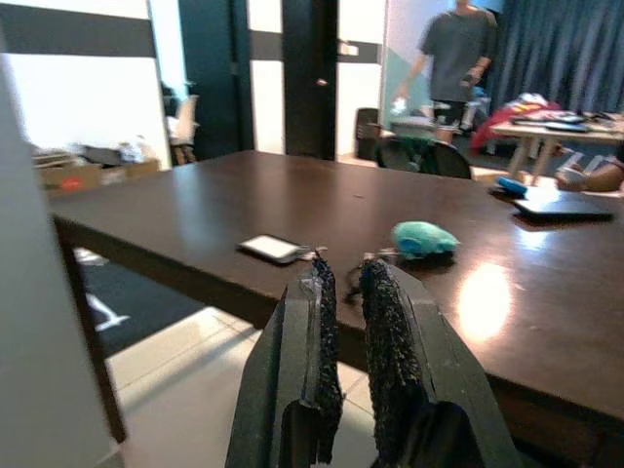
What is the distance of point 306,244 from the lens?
59.6 centimetres

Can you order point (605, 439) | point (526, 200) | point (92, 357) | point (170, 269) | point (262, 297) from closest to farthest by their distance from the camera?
1. point (605, 439)
2. point (262, 297)
3. point (170, 269)
4. point (526, 200)
5. point (92, 357)

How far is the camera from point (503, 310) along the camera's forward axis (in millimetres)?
426

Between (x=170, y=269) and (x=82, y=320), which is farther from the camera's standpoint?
(x=82, y=320)

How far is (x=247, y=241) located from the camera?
0.610 metres

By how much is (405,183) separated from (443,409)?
88.5 centimetres

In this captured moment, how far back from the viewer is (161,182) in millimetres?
938

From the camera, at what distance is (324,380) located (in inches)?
2.83

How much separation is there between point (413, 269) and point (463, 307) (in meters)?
0.091

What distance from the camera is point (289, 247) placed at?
0.576 m

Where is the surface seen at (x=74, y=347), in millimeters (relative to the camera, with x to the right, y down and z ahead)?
(-477, 239, 802)

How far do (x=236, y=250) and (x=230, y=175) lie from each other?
0.449 meters

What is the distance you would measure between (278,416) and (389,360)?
2.4 cm

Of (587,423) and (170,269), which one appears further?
(170,269)

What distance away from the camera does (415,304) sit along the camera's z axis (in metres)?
0.087

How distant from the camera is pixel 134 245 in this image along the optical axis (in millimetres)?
600

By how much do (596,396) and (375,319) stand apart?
327 mm

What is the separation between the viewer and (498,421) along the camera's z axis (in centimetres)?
6.7

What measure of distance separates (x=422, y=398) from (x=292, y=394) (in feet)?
0.073

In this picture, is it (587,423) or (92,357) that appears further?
(92,357)

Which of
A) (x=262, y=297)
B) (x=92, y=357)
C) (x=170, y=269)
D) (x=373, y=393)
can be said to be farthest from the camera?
(x=92, y=357)

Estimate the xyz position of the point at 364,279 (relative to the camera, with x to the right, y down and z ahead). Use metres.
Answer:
(0.014, 0.014, 0.108)

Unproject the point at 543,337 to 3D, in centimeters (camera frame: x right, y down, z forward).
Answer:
(22.4, 10.5, 38.3)
